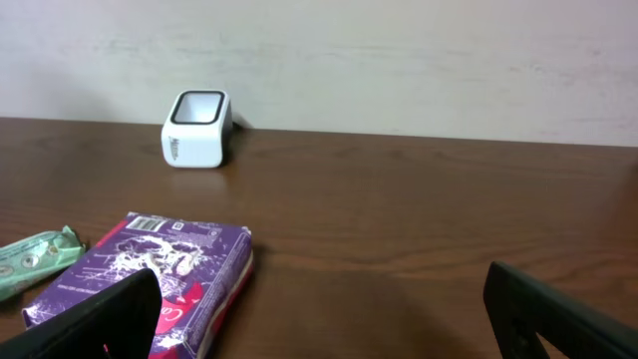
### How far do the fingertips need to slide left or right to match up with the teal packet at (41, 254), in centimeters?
25.0 cm to the left.

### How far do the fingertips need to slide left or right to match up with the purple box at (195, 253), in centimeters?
9.5 cm to the left.

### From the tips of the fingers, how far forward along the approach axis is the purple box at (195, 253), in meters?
Roughly 0.133 m.

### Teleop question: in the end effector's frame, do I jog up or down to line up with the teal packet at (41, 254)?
Down.

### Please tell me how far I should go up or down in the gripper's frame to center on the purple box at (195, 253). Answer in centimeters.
8.8 cm down.

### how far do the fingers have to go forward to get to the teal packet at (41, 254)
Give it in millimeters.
Roughly 162 mm.

